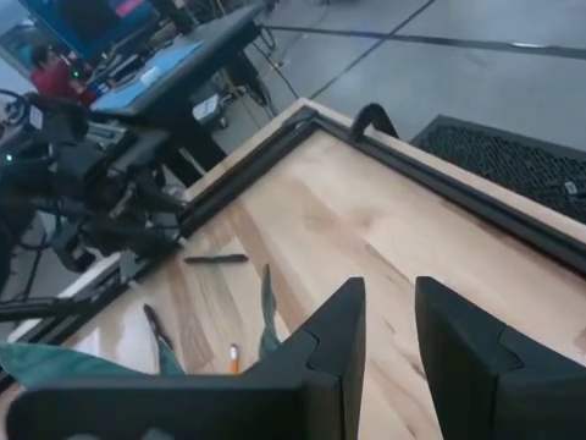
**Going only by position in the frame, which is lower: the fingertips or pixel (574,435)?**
Pixel (574,435)

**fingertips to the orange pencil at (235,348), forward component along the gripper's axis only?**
Approximately 281 mm

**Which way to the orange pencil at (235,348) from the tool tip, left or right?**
Left

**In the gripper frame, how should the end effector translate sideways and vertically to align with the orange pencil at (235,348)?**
Left by 149 mm, down by 242 mm

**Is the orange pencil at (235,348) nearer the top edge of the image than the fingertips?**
No

